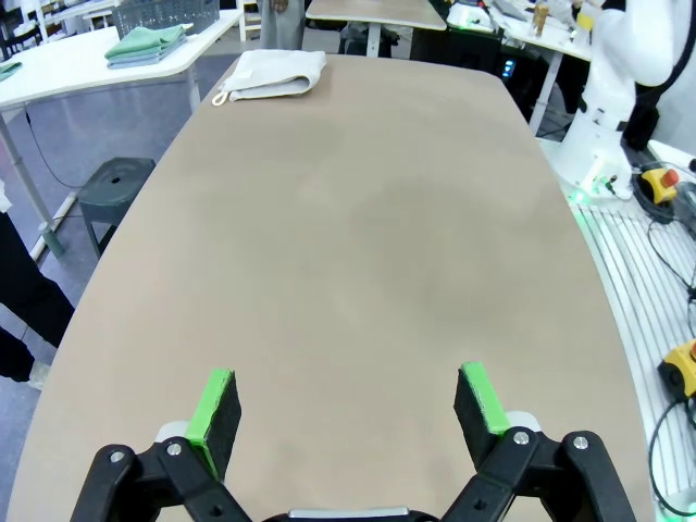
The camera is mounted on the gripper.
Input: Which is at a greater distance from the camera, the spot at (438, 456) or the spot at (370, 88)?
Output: spot at (370, 88)
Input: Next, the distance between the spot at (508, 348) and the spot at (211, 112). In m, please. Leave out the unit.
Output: 0.580
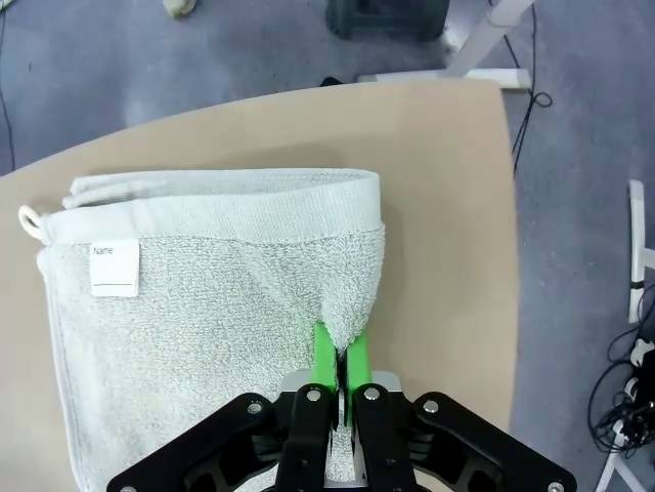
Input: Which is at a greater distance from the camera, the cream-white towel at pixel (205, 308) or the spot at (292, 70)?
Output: spot at (292, 70)
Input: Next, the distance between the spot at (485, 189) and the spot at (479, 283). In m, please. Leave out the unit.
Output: 0.044
